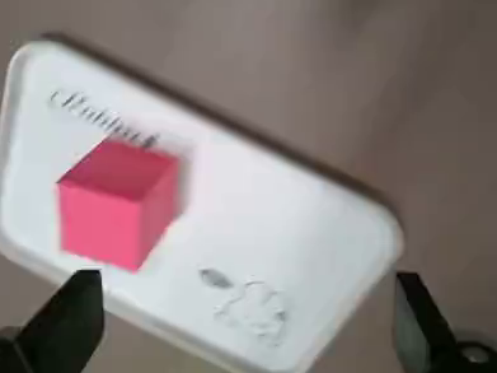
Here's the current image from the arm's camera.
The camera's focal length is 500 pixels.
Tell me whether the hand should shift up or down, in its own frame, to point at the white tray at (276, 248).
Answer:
Move down.
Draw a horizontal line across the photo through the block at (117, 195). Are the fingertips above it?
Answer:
No.
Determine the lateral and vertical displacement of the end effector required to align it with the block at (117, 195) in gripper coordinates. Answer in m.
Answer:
You'd move 0.099 m left and 0.021 m down.
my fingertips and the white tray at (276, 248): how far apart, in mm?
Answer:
About 237 mm straight-line.
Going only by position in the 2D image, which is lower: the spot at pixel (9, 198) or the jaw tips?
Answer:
The jaw tips are lower in the 2D image.
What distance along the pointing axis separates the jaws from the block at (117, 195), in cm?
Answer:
Approximately 16.4 cm.
